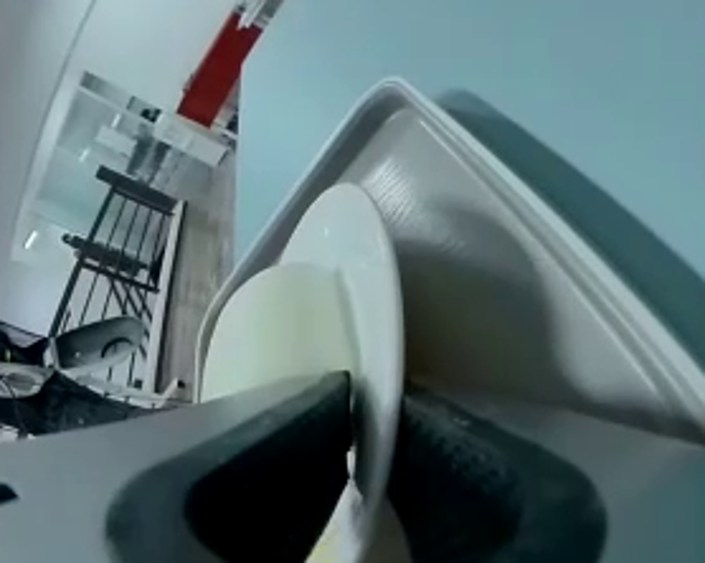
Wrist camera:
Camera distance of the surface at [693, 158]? 9 centimeters.
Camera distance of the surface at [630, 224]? 10 centimeters.
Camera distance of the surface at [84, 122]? 429 centimeters.
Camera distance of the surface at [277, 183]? 35 centimeters.
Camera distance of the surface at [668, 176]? 9 centimeters.
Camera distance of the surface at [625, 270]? 10 centimeters.
